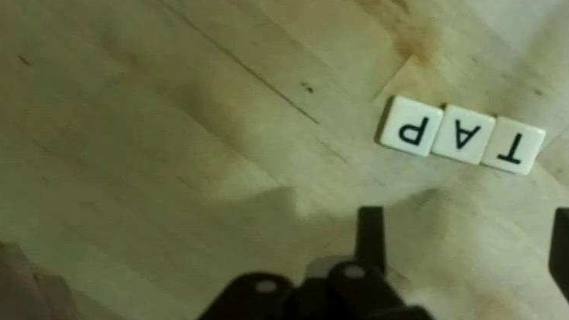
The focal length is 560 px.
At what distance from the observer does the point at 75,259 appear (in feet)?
0.798

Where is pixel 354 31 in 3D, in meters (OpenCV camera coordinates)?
(0.024, -0.045, 0.195)

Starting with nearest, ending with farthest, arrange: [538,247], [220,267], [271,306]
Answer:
[271,306]
[538,247]
[220,267]

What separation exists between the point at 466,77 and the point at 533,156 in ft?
0.127

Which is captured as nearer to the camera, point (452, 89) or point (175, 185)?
point (452, 89)

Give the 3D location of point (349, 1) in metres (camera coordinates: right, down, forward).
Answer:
(0.022, -0.054, 0.192)

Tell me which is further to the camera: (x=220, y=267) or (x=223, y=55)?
(x=220, y=267)

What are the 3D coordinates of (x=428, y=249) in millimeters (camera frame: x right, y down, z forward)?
(57, 36, 219)

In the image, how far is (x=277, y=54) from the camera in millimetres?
202

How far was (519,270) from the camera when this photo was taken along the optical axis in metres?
0.216

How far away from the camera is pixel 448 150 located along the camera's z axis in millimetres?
201

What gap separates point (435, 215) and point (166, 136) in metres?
0.107

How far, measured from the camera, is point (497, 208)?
0.208 meters

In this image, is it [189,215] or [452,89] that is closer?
[452,89]

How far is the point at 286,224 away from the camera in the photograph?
22.4 centimetres

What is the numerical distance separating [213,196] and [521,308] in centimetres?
13.4

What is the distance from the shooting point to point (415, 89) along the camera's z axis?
199 mm

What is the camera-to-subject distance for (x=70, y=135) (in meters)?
0.225

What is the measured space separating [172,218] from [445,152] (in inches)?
4.33

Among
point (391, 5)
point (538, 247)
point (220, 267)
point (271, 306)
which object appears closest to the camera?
point (271, 306)

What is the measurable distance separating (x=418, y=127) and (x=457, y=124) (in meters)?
0.014

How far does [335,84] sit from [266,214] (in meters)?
0.059

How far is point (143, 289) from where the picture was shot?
0.244m
